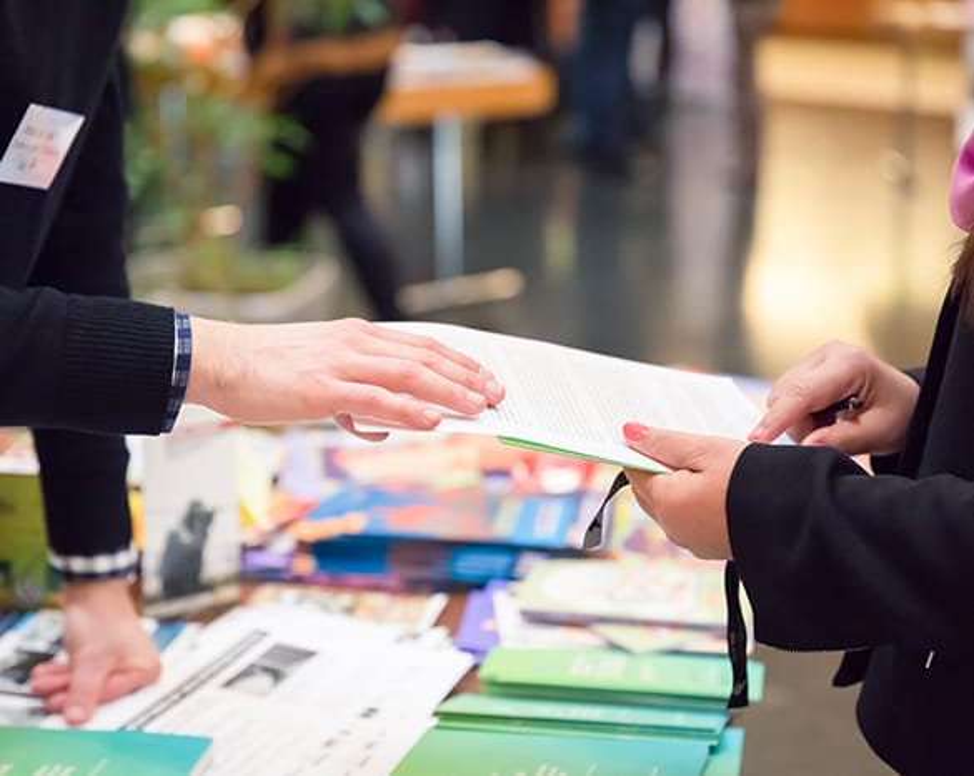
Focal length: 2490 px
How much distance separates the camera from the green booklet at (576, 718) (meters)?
roughly 1.65 m
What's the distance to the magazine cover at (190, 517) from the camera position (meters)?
roughly 1.84 m
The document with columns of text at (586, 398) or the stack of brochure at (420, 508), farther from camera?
the stack of brochure
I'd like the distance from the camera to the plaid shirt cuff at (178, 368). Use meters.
roughly 1.51 m
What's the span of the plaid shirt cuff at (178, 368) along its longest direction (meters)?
roughly 0.07 m
